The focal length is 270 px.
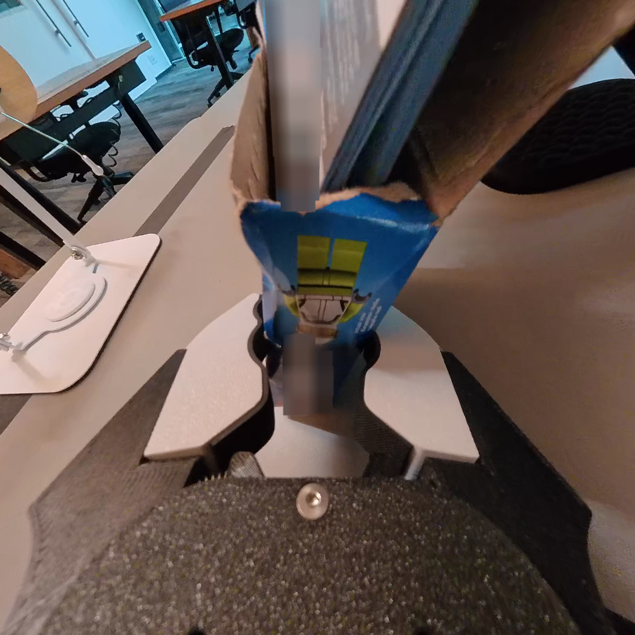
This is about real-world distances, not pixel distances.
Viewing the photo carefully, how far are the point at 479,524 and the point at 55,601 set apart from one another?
0.069 m

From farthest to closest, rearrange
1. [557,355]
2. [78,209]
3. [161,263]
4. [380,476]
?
[78,209]
[161,263]
[557,355]
[380,476]

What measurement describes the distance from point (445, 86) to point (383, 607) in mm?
83

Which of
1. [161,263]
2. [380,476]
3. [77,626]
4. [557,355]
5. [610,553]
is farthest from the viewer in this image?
[161,263]

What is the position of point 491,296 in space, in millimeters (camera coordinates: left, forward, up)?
(-132, 202, 16)

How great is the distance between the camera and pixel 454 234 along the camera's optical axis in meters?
0.244

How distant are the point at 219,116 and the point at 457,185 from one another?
0.747m

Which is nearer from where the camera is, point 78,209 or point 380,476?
point 380,476

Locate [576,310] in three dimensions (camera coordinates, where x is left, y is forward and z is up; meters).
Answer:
(-0.175, 0.180, 0.005)

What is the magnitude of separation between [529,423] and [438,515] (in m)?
0.148

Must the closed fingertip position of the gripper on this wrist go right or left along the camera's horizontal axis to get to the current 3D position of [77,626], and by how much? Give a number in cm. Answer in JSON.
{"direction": "left", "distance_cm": 3.1}

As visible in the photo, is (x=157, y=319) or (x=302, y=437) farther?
(x=157, y=319)

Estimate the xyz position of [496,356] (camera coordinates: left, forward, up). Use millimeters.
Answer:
(-120, 178, -26)

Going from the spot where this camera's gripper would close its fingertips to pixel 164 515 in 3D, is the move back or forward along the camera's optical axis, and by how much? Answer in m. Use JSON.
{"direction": "back", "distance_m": 0.097}

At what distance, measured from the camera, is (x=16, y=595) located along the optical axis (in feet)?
0.549

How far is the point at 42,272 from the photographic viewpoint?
0.404 meters

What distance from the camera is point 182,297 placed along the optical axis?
292mm

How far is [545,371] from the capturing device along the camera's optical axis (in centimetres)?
16.6

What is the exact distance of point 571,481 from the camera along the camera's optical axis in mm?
136

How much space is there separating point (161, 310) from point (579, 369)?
0.355 metres

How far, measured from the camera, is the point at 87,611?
0.121ft

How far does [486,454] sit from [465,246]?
21.6 cm

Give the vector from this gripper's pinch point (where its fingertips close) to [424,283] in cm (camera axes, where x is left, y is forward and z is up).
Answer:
(-9.1, 8.0, 1.9)

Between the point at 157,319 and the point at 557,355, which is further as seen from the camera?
the point at 157,319

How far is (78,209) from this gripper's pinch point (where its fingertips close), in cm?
327.0

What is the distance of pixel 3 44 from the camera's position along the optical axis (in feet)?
10.019

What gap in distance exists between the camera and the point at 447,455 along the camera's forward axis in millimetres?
61
